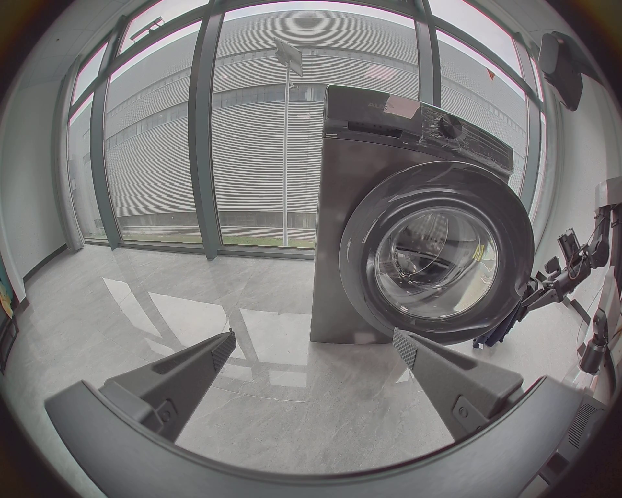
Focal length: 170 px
Looking through the camera, pixel column 373, row 140 is about 0.310 meters away.
Looking through the camera, pixel column 202, row 258 is about 1.217 meters away.
The 3D distance between pixel column 304, row 362 and pixel column 206, row 188 comes to 1.198 meters.
In the real scene, pixel column 373, row 140 and pixel column 328, row 144 are separated by 0.096 meters, point to point.
Comparing pixel column 328, row 144 and pixel column 304, row 362, the smaller distance from the camera belongs to pixel column 328, row 144.
